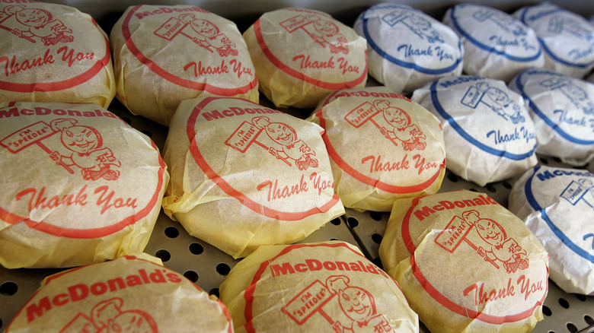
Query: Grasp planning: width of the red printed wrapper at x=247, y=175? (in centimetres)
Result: About 10.0 cm, judging by the image.
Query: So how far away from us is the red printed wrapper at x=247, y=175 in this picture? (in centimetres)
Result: 30.8 cm or so.
